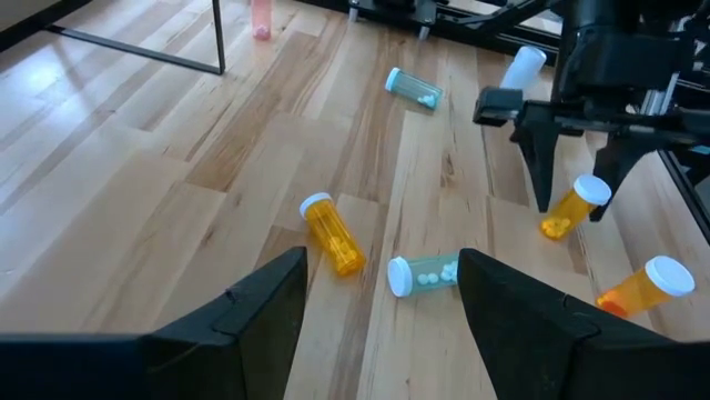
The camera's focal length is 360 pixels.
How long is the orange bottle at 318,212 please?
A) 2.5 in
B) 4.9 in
A)
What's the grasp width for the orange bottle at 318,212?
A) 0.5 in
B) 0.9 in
B)
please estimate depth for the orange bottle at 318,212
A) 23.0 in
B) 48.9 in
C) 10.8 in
C)
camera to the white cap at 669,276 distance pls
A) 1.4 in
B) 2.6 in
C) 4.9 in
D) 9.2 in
D)
